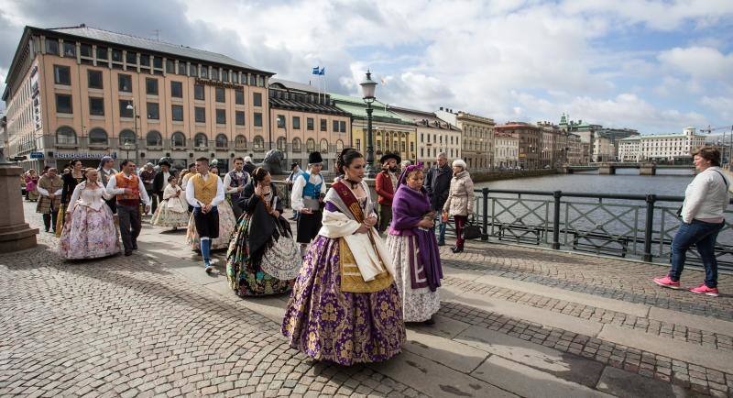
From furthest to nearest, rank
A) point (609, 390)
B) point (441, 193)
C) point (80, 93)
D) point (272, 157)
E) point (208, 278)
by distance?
point (80, 93) > point (272, 157) > point (441, 193) > point (208, 278) > point (609, 390)

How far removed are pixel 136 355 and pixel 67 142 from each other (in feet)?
151

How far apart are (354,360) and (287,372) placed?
57cm

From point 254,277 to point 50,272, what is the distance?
12.8 ft

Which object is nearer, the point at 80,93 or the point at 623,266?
the point at 623,266

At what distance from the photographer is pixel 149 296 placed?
5.22 meters

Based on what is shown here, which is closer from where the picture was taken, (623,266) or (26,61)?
(623,266)

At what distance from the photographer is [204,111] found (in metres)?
50.2

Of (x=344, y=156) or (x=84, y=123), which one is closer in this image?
(x=344, y=156)

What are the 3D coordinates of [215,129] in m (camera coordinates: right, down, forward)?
(-19.37, -8.89, 51.38)

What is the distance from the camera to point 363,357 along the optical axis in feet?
10.7

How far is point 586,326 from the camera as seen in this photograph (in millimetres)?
4215

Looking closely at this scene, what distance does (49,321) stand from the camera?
445 centimetres

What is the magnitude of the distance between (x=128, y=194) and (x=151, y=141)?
1702 inches

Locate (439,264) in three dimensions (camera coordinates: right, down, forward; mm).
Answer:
(792, 712, 4348)

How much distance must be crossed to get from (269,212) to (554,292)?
3934 millimetres

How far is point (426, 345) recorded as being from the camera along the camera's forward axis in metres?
3.83

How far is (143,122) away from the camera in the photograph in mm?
44594

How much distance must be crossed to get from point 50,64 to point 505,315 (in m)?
49.1

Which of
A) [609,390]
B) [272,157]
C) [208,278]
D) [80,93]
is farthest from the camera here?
[80,93]

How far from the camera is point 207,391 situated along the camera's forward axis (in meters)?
3.07

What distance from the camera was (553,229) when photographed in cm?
800

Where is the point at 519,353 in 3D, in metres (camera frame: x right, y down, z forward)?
(1.39, 1.41, 3.64)
